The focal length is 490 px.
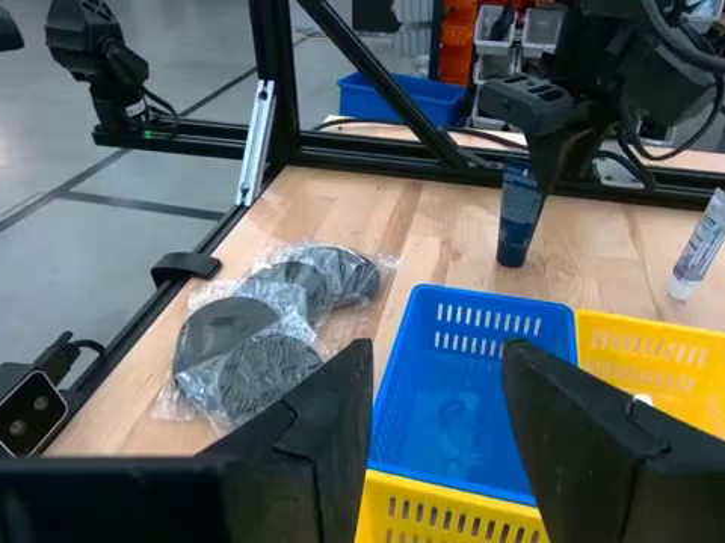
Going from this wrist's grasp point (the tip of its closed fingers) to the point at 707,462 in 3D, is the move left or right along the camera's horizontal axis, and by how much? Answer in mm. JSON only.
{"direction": "right", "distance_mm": 23}

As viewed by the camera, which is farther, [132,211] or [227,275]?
[132,211]

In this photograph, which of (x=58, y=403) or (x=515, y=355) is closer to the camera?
(x=515, y=355)

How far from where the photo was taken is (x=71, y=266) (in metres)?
1.826

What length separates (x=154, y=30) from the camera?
4.277 m

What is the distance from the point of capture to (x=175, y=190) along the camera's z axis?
2.277m

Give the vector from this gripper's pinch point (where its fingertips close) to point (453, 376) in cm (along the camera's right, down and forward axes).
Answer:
(5.2, 5.9, 25.2)

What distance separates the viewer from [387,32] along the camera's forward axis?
397.8 centimetres

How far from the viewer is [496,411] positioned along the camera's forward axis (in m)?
0.335

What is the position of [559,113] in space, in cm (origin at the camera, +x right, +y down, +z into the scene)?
(12.7, -10.2, 30.8)

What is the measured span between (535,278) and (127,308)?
4.912 ft

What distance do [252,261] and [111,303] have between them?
4.535 ft

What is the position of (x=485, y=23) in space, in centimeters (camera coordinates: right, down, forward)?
(50.9, -102.6, 199.0)

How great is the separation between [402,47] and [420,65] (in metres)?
0.151

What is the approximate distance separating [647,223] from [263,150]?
1.462ft

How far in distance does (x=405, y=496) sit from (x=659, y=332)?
0.209 metres

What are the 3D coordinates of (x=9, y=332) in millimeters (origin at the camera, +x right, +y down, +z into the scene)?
(-1082, 188, 1550)

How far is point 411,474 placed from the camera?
0.788 ft

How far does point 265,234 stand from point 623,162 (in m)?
0.414

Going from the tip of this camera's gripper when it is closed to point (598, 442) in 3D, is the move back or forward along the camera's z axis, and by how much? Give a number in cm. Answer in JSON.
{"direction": "back", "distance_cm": 4.4}

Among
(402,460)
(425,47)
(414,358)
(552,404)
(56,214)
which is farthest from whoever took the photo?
(425,47)

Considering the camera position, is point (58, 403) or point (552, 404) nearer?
point (552, 404)

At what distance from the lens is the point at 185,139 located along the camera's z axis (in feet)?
2.211

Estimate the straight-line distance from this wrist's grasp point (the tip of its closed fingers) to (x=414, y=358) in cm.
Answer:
24.3

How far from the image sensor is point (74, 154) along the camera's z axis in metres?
2.601

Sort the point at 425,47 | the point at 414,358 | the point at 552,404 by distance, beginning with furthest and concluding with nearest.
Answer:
1. the point at 425,47
2. the point at 414,358
3. the point at 552,404

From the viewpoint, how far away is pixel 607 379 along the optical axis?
34.3 cm
